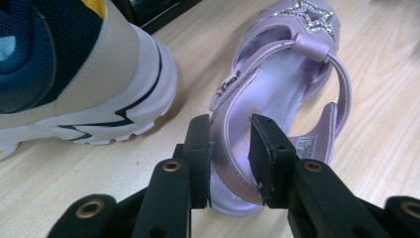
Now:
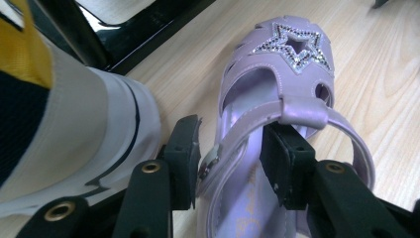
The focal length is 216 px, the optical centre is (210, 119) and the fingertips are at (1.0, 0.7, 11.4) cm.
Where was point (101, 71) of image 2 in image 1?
[134, 25]
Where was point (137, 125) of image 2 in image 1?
[159, 70]
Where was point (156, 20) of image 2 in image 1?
out of view
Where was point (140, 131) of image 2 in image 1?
[161, 76]
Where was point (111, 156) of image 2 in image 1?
[137, 91]
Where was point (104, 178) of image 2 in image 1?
[130, 111]
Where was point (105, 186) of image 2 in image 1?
[130, 119]
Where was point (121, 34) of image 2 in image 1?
[147, 1]
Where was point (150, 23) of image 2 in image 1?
out of view
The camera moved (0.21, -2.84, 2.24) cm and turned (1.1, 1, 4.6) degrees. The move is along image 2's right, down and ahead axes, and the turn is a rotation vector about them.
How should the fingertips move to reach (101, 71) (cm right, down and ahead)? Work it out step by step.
Match in image 1: (134, 25)
Lens distortion: small
Without the rotation = (134, 25) rotated by (-1.1, -1, -4.6) degrees = (123, 36)
Parallax in y = 36 - 71 = -35 px
Pixels from centre = 36 - 119 = -83 px
Depth = (focal length * move down - pixels from centre * move ahead) / parallax = (216 * (-2.84) - (-83) * 2.24) / (-35) = (-613.44 - (-185.92)) / (-35) = -427.52 / (-35) = 12.2 cm
Right of the camera = (x - centre x) * depth / focal length = (101 - 210) * 12.2 / 216 = -6.2 cm
Down from the camera = (y - centre y) * depth / focal length = (71 - 119) * 12.2 / 216 = -2.7 cm
From the fingertips = (right, down, depth) - fingertips = (-6.2, -2.7, 12.2) - (1.0, 0.7, 11.4) = (-7.2, -3.4, 0.8) cm
Is that point where the fingertips would close? no
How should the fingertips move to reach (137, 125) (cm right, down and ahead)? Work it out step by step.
Match in image 1: (159, 70)
Lens distortion: small
Without the rotation = (159, 70) rotated by (-1.1, -1, -4.6) degrees = (152, 79)
Parallax in y = 79 - 125 = -46 px
Pixels from centre = 79 - 119 = -40 px
Depth = (focal length * move down - pixels from centre * move ahead) / parallax = (216 * (-2.84) - (-40) * 2.24) / (-46) = (-613.44 - (-89.6)) / (-46) = -523.84 / (-46) = 11.4 cm
Right of the camera = (x - centre x) * depth / focal length = (137 - 210) * 11.4 / 216 = -3.9 cm
Down from the camera = (y - centre y) * depth / focal length = (125 - 119) * 11.4 / 216 = 0.3 cm
From the fingertips = (right, down, depth) - fingertips = (-3.9, 0.3, 11.4) - (1.0, 0.7, 11.4) = (-4.9, -0.4, 0.0) cm
Is that point where the fingertips would close? maybe
